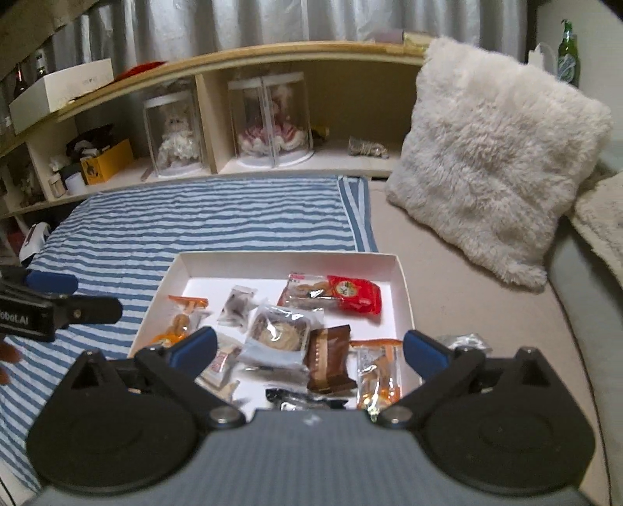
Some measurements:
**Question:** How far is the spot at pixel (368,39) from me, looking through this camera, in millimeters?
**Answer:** approximately 639 mm

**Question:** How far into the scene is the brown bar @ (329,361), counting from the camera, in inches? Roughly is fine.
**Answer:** approximately 12 in

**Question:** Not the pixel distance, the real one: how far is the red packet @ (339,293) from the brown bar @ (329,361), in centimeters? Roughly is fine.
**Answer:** approximately 9 cm

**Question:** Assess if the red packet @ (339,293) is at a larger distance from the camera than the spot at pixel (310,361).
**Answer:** yes

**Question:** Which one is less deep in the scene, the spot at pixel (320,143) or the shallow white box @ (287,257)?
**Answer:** the shallow white box @ (287,257)

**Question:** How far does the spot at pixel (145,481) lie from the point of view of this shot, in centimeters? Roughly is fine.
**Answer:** approximately 3 cm

